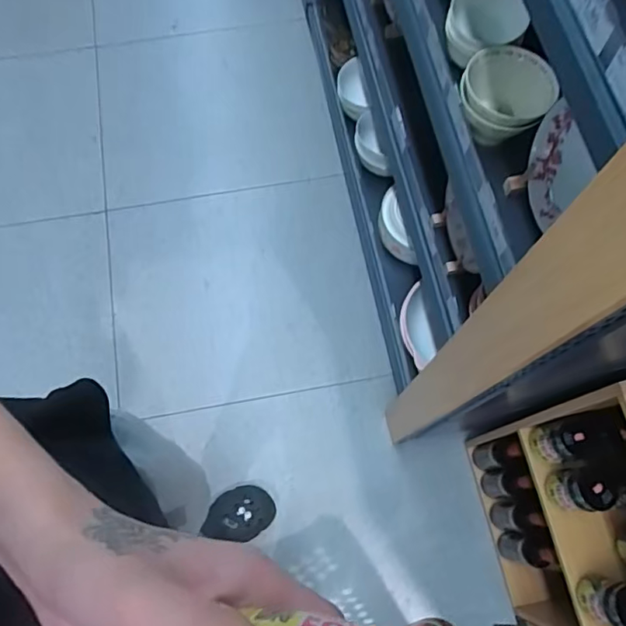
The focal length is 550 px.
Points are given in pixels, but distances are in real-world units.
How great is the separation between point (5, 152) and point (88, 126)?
270mm

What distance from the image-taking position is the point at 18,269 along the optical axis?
4.991ft

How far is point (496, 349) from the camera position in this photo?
1.931ft

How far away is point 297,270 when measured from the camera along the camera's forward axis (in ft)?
5.130

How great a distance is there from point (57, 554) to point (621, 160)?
14.48 inches

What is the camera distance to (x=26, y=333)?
1.438m

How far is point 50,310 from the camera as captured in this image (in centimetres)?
148.1

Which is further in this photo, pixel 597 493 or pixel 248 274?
pixel 248 274

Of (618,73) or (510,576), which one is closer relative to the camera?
(618,73)

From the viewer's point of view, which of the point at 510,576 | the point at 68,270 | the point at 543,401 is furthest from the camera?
the point at 68,270

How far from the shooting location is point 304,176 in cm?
162.3

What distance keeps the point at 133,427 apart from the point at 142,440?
1.9 centimetres

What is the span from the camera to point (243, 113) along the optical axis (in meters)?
1.717

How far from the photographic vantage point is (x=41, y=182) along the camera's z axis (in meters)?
1.634

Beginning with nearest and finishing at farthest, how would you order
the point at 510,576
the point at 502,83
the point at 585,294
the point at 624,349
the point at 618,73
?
the point at 585,294 < the point at 618,73 < the point at 624,349 < the point at 502,83 < the point at 510,576

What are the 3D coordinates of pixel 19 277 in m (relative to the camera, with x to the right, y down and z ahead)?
(-0.815, -0.098, 1.519)

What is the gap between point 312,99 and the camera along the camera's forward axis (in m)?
1.721

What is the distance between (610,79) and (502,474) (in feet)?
3.085

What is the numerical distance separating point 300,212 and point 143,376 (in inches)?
25.05

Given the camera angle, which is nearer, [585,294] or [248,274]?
[585,294]

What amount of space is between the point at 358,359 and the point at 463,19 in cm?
85.0

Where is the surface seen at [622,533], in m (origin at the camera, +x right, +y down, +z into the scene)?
(0.529, 0.377, 0.935)

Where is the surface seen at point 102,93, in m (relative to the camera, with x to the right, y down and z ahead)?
(-0.657, -0.684, 1.706)
